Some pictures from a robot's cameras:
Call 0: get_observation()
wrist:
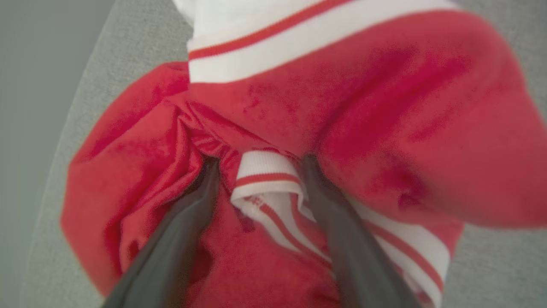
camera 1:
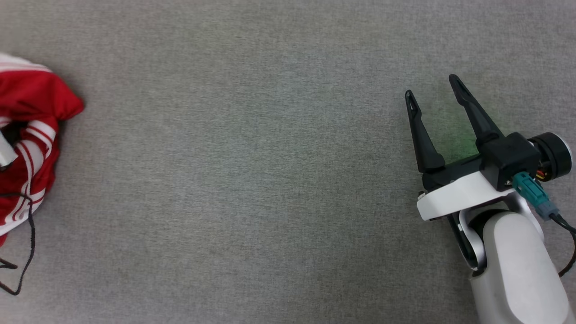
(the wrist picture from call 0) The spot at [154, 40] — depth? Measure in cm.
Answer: 14.2
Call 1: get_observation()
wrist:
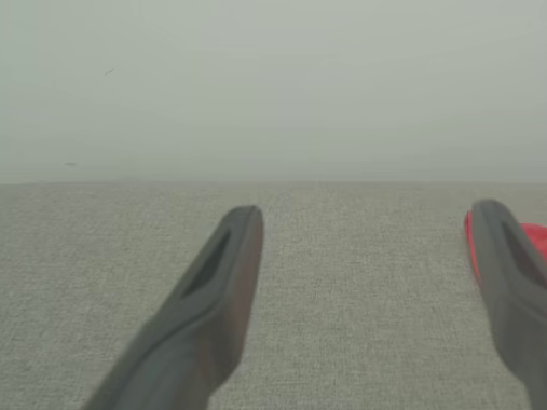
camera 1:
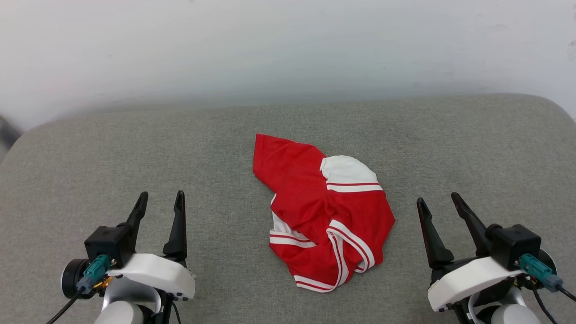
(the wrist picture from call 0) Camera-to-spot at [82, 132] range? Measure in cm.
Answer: 14.3
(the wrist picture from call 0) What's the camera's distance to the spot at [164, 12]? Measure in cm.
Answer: 14.4
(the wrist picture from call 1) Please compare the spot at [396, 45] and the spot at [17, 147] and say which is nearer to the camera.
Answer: spot at [396, 45]
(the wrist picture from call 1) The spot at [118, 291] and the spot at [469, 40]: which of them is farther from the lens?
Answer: spot at [469, 40]
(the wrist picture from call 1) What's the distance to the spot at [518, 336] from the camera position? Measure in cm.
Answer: 7.4
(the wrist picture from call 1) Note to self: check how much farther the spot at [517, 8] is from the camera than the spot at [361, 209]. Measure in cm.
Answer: 9.2
